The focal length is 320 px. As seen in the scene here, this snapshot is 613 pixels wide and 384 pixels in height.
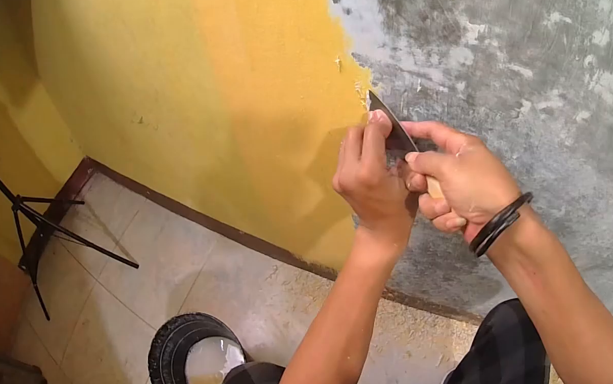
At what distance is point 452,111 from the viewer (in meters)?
0.284

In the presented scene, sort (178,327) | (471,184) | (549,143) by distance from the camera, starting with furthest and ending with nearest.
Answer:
(178,327), (549,143), (471,184)

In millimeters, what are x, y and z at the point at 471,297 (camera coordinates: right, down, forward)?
(350, 232, 587)

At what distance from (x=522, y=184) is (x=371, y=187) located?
188mm

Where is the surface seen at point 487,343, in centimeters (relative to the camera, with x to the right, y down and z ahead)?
(24.8, 21.9, 35.6)

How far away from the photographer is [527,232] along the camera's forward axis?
180 millimetres

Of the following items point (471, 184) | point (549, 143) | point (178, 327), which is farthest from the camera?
point (178, 327)

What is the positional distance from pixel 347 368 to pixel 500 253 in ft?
0.642

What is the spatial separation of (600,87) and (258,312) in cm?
86.7

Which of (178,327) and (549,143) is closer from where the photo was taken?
(549,143)

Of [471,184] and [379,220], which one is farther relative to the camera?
[379,220]

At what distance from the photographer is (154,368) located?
54.1 centimetres

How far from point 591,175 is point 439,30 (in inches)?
9.00

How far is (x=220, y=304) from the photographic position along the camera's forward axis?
33.18 inches

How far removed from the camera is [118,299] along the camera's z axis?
868 millimetres

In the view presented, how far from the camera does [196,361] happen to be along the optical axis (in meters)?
0.638

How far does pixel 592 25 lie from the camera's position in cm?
14.0

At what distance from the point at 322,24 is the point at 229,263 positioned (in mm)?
780

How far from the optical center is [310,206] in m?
0.588

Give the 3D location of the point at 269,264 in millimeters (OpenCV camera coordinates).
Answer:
(-112, 210, 903)

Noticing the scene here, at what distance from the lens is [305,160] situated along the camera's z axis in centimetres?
47.8

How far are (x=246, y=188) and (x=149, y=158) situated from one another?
343 mm
